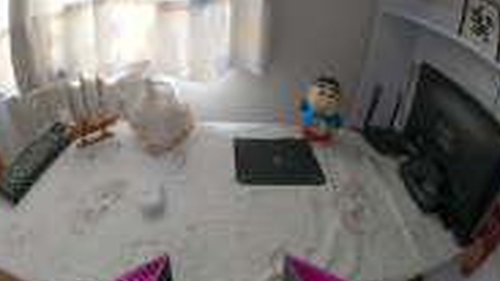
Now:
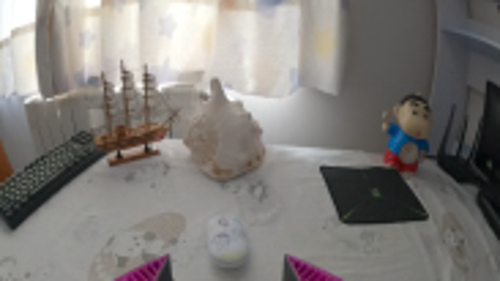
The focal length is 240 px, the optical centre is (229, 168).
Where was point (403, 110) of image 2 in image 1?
[312, 90]
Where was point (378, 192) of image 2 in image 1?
[279, 159]
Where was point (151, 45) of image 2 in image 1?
[105, 45]
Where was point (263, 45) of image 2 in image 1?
[193, 39]
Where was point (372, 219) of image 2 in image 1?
[265, 181]
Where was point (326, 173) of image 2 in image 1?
[237, 143]
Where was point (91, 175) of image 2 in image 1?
[65, 157]
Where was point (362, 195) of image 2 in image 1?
[263, 161]
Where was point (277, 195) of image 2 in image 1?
[193, 162]
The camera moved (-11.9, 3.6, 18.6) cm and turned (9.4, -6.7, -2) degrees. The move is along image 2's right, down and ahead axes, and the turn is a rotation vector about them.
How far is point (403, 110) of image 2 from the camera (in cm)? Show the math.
Same point in image 1: (312, 90)
Lens distortion: too large to triangulate
Depth by eye ≈ 49.7 cm
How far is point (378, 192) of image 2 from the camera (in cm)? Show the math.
Same point in image 1: (279, 159)
Lens distortion: too large to triangulate
Depth by eye ≈ 47.2 cm
